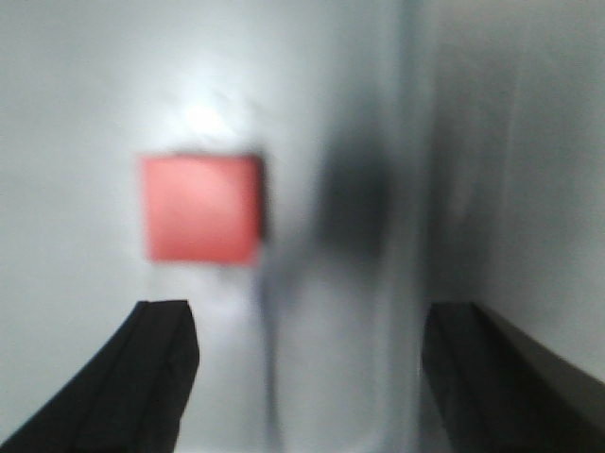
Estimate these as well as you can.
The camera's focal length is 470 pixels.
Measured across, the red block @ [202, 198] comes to 38 millimeters.
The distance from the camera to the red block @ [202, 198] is 153 millimeters.
